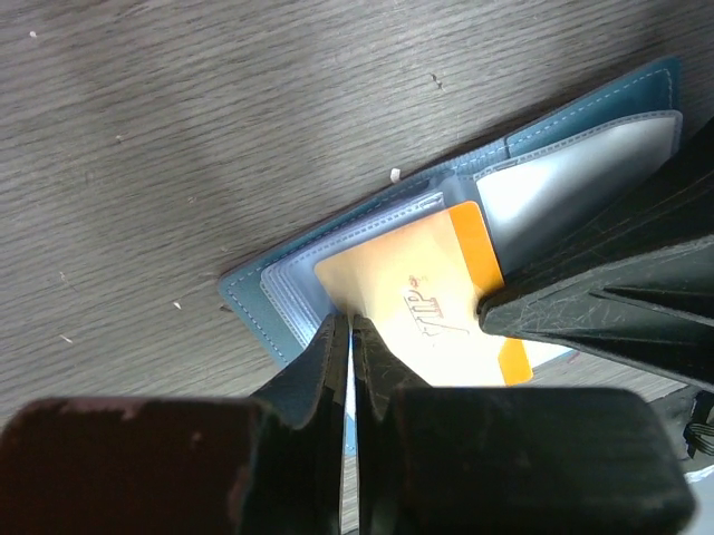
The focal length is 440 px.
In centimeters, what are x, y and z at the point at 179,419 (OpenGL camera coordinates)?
(-1.3, -1.1, -3.2)

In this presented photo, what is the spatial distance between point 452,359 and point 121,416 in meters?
0.144

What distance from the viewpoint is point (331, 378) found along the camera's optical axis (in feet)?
0.289

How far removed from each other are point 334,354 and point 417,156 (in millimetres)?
69

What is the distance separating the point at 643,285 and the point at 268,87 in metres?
0.120

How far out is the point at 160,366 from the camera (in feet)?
0.488

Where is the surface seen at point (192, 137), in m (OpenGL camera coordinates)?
(-0.044, 0.035, -0.115)

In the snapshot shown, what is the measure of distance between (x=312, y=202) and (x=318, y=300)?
0.033 m

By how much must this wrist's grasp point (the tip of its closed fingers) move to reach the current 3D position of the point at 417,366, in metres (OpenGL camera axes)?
(0.026, -0.018, -0.014)

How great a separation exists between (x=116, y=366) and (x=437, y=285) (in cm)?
11.0

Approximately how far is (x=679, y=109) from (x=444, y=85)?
0.279 feet

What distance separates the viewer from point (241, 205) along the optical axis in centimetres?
12.8

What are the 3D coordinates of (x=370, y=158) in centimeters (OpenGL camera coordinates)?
(0.4, 3.3, -13.2)

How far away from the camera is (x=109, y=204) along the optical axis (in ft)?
0.387

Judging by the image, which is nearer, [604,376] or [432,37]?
[432,37]

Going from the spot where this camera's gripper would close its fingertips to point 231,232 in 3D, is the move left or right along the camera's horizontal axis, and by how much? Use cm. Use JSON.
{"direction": "left", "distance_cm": 3.5}

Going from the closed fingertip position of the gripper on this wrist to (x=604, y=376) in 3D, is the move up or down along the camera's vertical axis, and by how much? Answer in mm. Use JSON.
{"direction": "down", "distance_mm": 37}

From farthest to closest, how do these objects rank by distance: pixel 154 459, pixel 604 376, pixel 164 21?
pixel 604 376 > pixel 164 21 > pixel 154 459

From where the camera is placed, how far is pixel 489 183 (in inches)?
5.45

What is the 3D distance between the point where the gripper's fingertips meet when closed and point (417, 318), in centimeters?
2.4

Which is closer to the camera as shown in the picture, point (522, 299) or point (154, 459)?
point (154, 459)

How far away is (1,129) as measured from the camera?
103mm

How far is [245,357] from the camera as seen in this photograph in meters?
0.157

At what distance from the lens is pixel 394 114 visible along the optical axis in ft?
0.417

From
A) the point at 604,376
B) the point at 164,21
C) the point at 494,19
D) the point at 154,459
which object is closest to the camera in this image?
the point at 154,459

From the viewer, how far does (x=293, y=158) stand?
126 millimetres
